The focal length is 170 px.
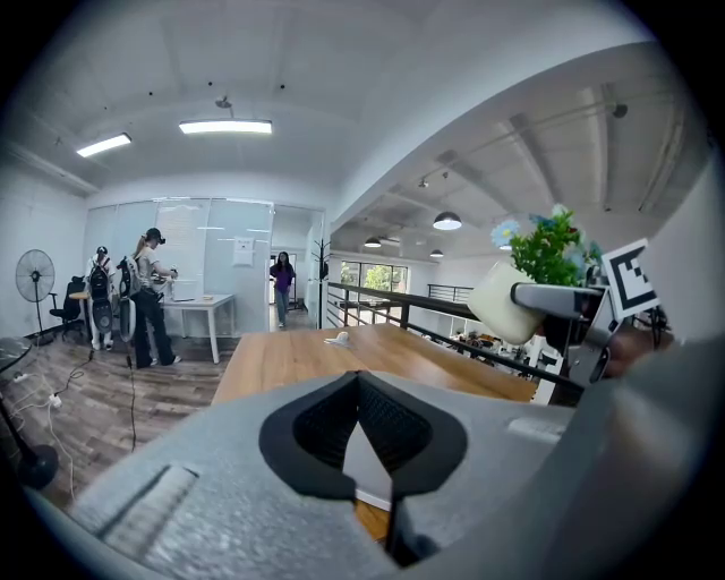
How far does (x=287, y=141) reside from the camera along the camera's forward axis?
2307 millimetres

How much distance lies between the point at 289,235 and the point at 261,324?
297.1cm

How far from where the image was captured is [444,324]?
25.590 ft

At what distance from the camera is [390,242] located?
5.930 m

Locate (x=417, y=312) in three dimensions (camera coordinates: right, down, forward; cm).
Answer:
(241.5, 101.6, 698.0)

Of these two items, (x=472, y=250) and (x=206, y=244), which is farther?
(x=472, y=250)

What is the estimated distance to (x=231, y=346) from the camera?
7.185 feet

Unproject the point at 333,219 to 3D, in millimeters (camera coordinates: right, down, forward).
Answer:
(-494, -1286, 3046)

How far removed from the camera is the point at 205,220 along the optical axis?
85.05 inches

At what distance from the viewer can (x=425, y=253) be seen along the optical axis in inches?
252.92

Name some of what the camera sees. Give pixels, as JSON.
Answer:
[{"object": "held flower", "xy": [543, 250]}]

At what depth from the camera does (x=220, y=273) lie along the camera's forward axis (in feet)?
7.758

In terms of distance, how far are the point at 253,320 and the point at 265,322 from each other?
0.222 metres

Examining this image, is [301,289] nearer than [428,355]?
No

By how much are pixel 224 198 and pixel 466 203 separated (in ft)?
18.636

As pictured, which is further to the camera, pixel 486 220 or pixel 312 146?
pixel 486 220

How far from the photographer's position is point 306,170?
108.53 inches

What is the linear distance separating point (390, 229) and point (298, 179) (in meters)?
4.426
